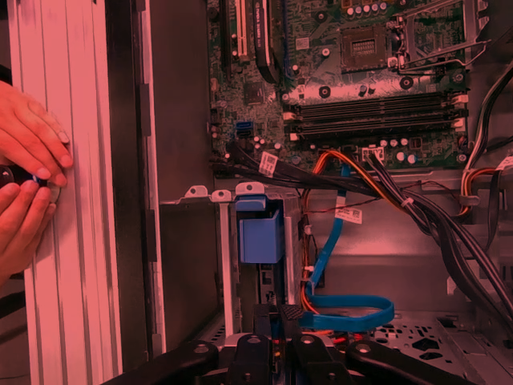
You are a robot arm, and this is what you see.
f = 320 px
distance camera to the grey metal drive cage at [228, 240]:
19.6 centimetres
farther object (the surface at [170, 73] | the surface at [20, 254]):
The surface at [20, 254]
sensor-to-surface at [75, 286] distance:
41.5 centimetres
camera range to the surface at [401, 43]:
29.2 centimetres
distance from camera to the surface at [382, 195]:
25.3 centimetres
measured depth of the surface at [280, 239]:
19.5 centimetres
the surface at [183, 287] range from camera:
26.2 centimetres
